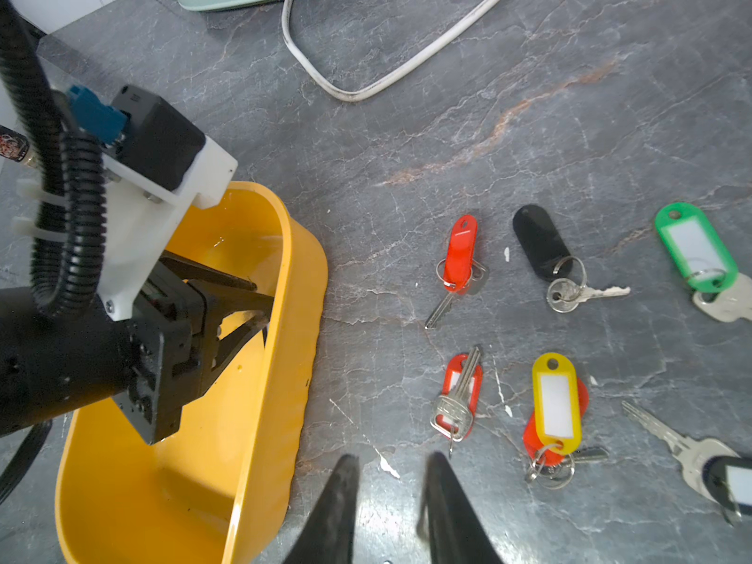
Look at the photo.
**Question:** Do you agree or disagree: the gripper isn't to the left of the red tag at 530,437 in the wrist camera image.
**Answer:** disagree

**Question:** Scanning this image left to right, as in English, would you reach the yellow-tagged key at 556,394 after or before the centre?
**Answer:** after

